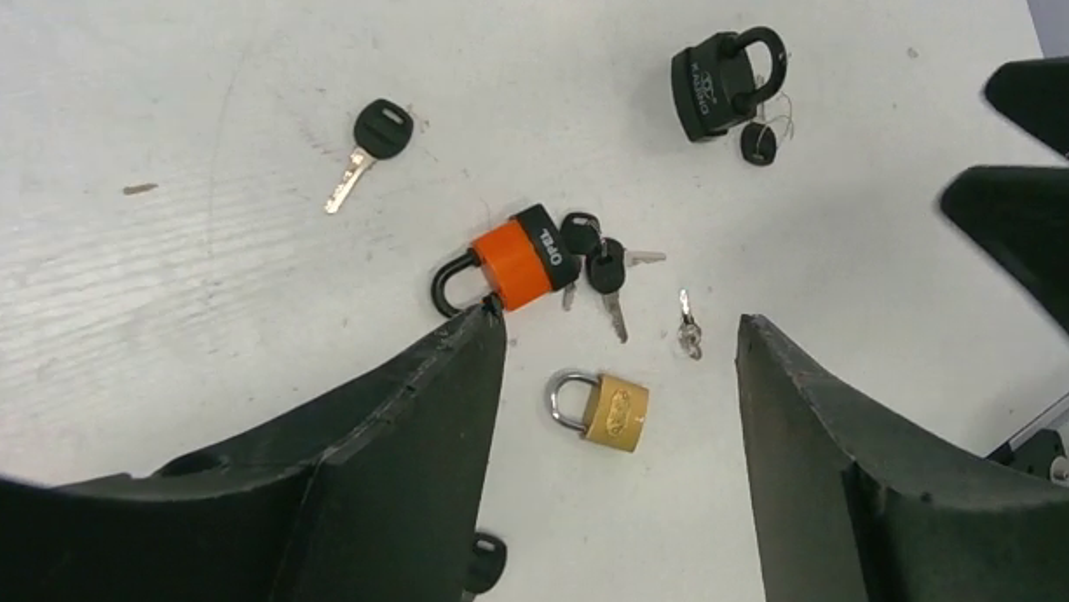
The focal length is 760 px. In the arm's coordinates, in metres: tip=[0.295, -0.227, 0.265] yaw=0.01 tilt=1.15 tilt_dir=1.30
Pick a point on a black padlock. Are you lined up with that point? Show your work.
Black padlock: pixel (715, 95)
Going straight down, the gripper lands at: (363, 353)
Gap right in the picture ≈ 0.180 m
Gap up in the picture ≈ 0.152 m
Picture right, in the arm's axes = (cos(yaw), sin(yaw)) = (cos(0.01), sin(0.01)) = (1.000, 0.010)
Picture up, in the arm's axes = (-sin(yaw), cos(yaw)) = (-0.010, 1.000)
Move = gap right × picture right + gap up × picture up = 0.180 × (1.000, 0.010) + 0.152 × (-0.010, 1.000) = (0.178, 0.154) m
Goal = tip + move = (0.295, -0.227) + (0.178, 0.154) = (0.473, -0.073) m
Length of the move = √(0.178² + 0.154²) = 0.235 m
Lined up (within 0.02 m)? 0.235 ≥ 0.02, so no
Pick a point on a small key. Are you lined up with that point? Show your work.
Small key: pixel (382, 124)
Going straight down, the gripper lands at: (363, 353)
Gap right in the picture ≈ 0.000 m
Gap up in the picture ≈ 0.113 m
Picture right, in the arm's axes = (cos(yaw), sin(yaw)) = (cos(0.01), sin(0.01)) = (1.000, 0.010)
Picture up, in the arm's axes = (-sin(yaw), cos(yaw)) = (-0.010, 1.000)
Move = gap right × picture right + gap up × picture up = 0.000 × (1.000, 0.010) + 0.113 × (-0.010, 1.000) = (-0.001, 0.113) m
Goal = tip + move = (0.295, -0.227) + (-0.001, 0.113) = (0.294, -0.114) m
Length of the move = √((-0.001)² + 0.113²) = 0.113 m
Lined up (within 0.02 m)? 0.113 ≥ 0.02, so no
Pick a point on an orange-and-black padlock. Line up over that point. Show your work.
Orange-and-black padlock: pixel (525, 264)
Going straight down, the gripper lands at: (363, 353)
Gap right in the picture ≈ 0.072 m
Gap up in the picture ≈ 0.046 m
Picture right, in the arm's axes = (cos(yaw), sin(yaw)) = (cos(0.01), sin(0.01)) = (1.000, 0.010)
Picture up, in the arm's axes = (-sin(yaw), cos(yaw)) = (-0.010, 1.000)
Move = gap right × picture right + gap up × picture up = 0.072 × (1.000, 0.010) + 0.046 × (-0.010, 1.000) = (0.072, 0.047) m
Goal = tip + move = (0.295, -0.227) + (0.072, 0.047) = (0.367, -0.180) m
Length of the move = √(0.072² + 0.047²) = 0.086 m
Lined up to begin with (within 0.02 m)? 0.086 ≥ 0.02, so no
